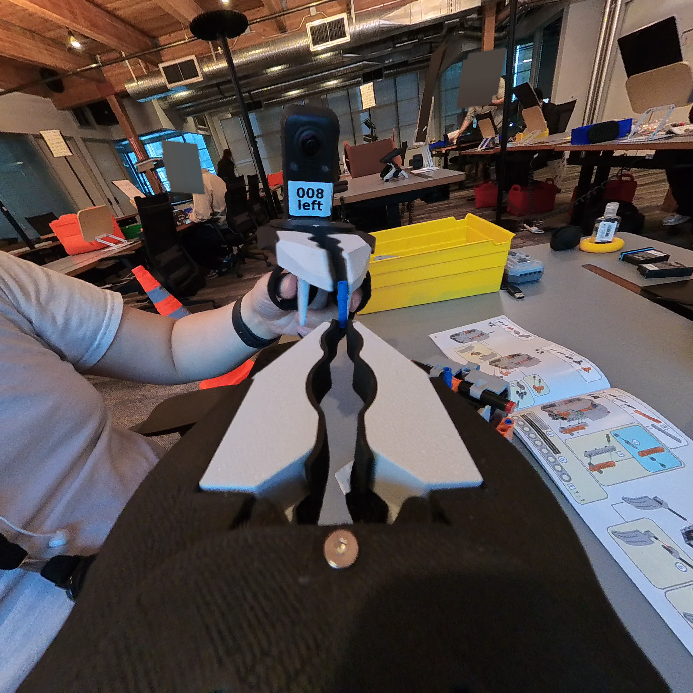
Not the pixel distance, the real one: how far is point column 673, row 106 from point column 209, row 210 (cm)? 361.8
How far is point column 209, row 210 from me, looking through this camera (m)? 3.104
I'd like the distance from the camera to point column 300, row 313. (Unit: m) 0.195
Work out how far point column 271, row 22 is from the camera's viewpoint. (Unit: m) 4.974
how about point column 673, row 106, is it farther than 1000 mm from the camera yep
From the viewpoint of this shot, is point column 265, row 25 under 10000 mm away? yep
